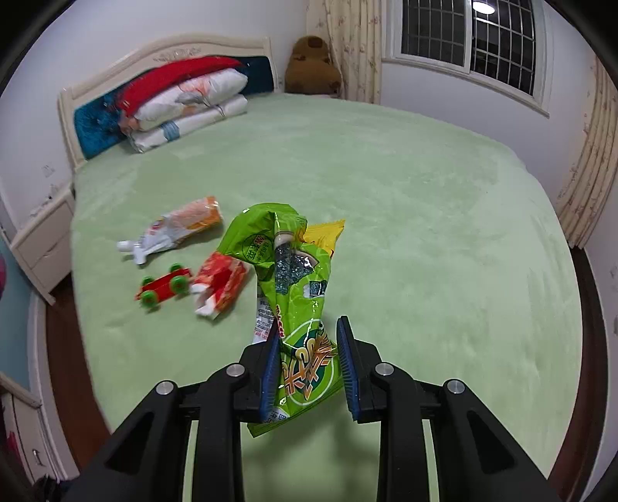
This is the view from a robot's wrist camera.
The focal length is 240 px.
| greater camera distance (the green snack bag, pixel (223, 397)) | The green snack bag |
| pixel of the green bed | (425, 216) |
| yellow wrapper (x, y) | (325, 234) |
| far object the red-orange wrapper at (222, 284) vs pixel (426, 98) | Pixel (426, 98) |
